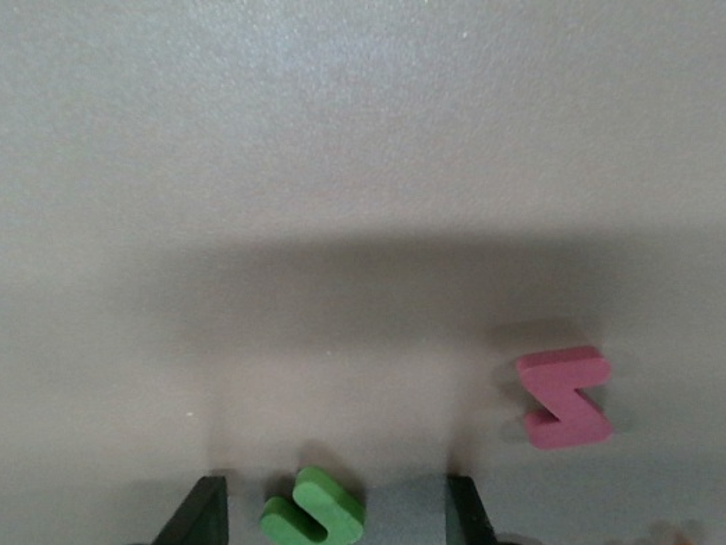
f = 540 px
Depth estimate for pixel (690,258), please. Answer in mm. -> roughly 134 mm
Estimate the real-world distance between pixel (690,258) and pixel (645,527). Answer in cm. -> roughly 7.9 cm
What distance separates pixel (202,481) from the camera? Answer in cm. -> roughly 14.8 cm
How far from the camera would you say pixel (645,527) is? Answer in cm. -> roughly 15.1 cm
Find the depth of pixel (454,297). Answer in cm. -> roughly 13.9 cm
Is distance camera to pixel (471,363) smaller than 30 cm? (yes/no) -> yes
